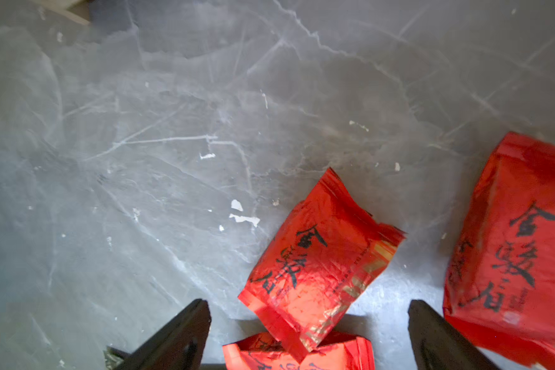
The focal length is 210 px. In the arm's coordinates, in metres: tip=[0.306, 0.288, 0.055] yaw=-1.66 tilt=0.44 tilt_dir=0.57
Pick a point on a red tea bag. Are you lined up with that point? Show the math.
Red tea bag: at (257, 357)
Going straight down, the gripper lands at: (316, 284)
Offset right in the picture ≈ -0.042 m
Offset up in the picture ≈ -0.060 m
Picture right, in the arm's axes = (cos(yaw), sin(yaw)) = (cos(-1.66), sin(-1.66)) = (-0.089, -0.996)
Picture up, in the arm's axes = (-sin(yaw), cos(yaw)) = (0.996, -0.089)
Move = offset right × picture right + offset up × picture up = -0.042 × (-0.089, -0.996) + (-0.060) × (0.996, -0.089) = (-0.056, 0.047) m
New position = tip + move = (0.306, 0.288) + (-0.056, 0.047) = (0.250, 0.335) m
Distance to move = √((-0.056)² + 0.047²) = 0.073 m
Lined up (within 0.02 m)? 0.073 ≥ 0.02, so no
